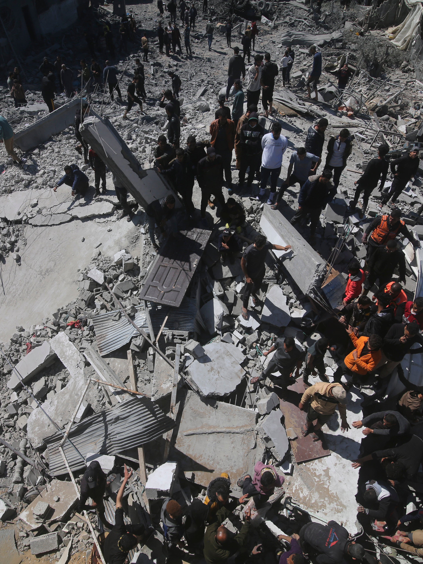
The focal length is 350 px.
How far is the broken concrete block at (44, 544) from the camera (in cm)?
435.9
